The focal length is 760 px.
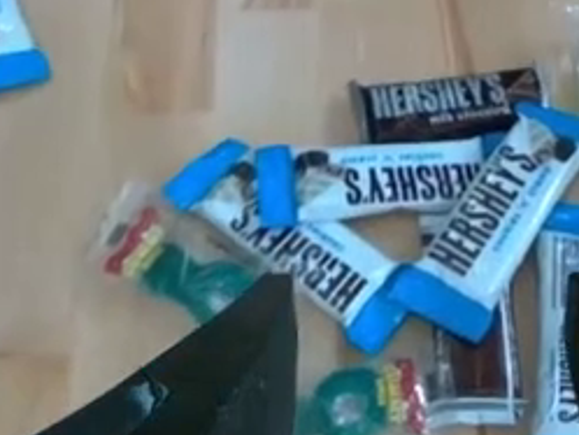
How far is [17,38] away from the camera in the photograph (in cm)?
30.5

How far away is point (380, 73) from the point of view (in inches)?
11.73

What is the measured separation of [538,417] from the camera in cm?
23.0

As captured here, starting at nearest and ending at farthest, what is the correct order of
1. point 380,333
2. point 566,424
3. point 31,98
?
point 566,424
point 380,333
point 31,98

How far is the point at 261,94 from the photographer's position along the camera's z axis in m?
0.298

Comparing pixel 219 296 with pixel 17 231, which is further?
pixel 17 231

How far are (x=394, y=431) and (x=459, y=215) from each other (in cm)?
7.3

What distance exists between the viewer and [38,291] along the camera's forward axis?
0.270 metres

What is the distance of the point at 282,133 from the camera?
28.9cm

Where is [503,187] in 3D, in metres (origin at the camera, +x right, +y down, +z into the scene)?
(0.074, -0.010, 0.254)

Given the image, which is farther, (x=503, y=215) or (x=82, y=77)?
(x=82, y=77)

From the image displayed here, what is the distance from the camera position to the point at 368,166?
0.266 m

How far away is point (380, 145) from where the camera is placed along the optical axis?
27.5cm

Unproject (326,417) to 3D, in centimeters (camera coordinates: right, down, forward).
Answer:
(1.2, 6.2, 24.0)

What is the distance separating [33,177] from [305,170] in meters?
0.102

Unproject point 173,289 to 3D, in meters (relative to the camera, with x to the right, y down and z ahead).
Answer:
(-0.038, 0.024, 0.261)

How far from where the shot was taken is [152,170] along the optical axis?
28.7cm

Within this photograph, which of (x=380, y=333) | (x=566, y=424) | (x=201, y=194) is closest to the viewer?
(x=566, y=424)

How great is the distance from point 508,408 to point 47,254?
16.4 centimetres

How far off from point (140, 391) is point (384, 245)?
7.83 inches

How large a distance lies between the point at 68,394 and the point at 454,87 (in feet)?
0.567

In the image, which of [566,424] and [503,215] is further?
[503,215]

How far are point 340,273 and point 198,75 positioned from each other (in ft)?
0.339
